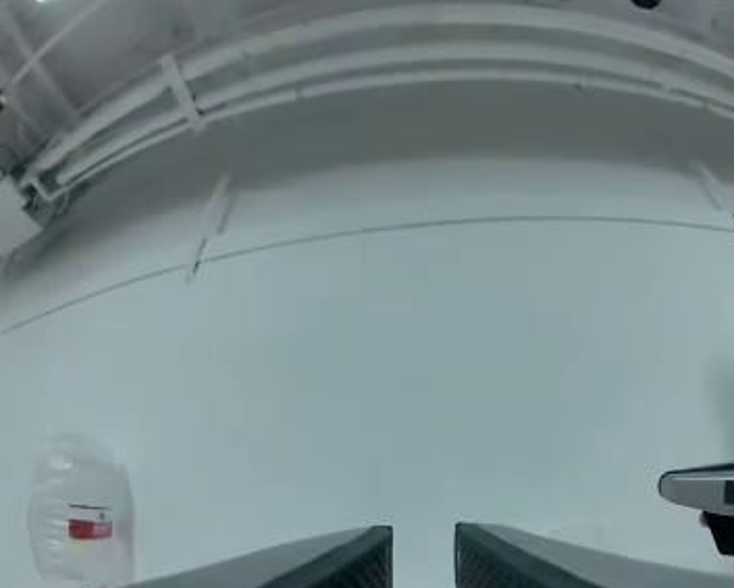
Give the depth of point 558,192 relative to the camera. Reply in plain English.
From the lens, point 558,192 is about 116.5 cm away.
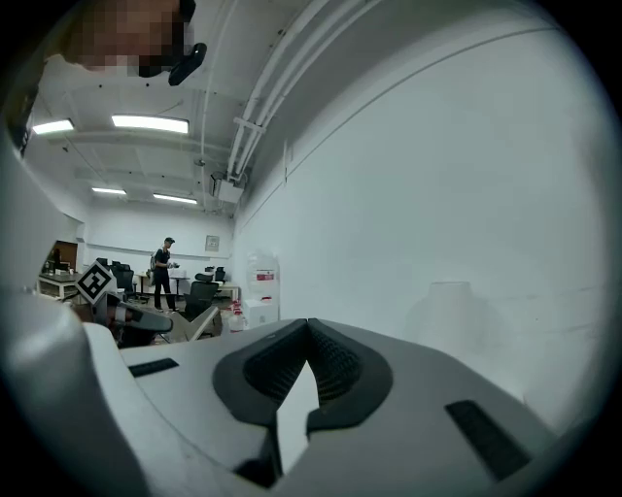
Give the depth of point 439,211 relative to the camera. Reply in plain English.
From the lens, point 439,211 is about 40.5 cm away.
